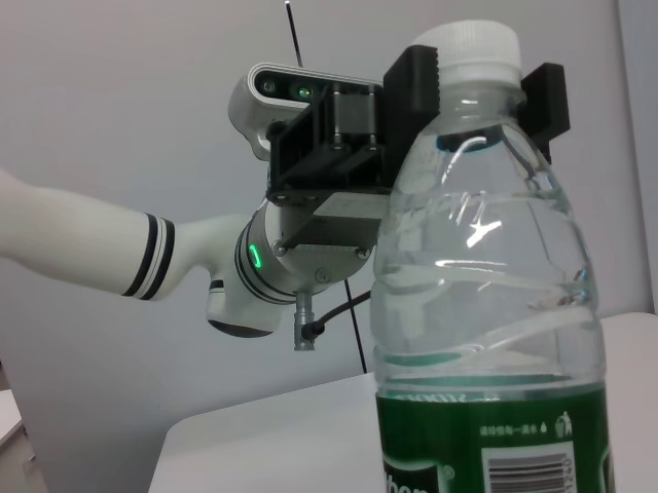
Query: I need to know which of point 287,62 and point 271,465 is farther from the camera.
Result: Point 287,62.
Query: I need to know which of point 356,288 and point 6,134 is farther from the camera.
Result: Point 356,288.
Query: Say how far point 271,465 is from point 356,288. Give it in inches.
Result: Close to 9.9 inches.
